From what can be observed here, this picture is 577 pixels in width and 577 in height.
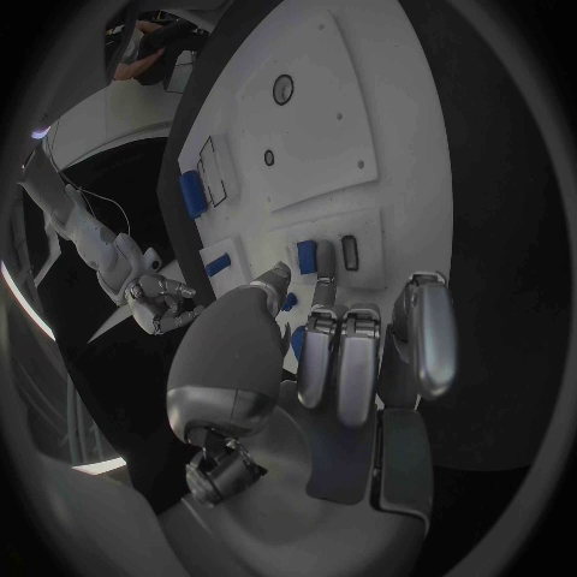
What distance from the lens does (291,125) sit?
105 mm

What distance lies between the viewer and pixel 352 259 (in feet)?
0.401

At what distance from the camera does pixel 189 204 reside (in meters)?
0.216

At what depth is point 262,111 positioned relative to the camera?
11.2 centimetres

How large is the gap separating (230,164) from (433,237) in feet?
0.686

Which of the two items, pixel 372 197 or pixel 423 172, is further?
pixel 372 197

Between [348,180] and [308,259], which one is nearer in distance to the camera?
[348,180]

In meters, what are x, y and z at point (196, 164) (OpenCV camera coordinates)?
(-0.155, -0.164, 0.214)

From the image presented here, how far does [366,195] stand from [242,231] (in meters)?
0.158

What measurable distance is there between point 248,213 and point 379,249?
0.491ft

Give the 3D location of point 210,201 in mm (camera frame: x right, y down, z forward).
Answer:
(-116, -102, 209)

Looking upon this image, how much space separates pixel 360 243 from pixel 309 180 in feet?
0.179

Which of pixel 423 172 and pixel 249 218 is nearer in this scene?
pixel 423 172

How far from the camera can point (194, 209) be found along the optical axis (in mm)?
219

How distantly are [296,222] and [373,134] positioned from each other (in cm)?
8.9

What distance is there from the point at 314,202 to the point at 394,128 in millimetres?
78

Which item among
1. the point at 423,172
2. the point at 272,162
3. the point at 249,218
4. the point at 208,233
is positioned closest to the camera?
the point at 423,172

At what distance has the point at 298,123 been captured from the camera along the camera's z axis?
10.1 centimetres

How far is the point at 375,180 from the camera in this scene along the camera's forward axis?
0.095 metres

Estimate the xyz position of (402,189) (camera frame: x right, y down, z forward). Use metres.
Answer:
(0.072, -0.052, 0.086)

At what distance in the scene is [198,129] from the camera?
0.589 ft

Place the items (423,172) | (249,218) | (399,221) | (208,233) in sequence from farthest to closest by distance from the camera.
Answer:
(208,233) > (249,218) > (399,221) > (423,172)

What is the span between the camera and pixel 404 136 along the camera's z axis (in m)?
0.070
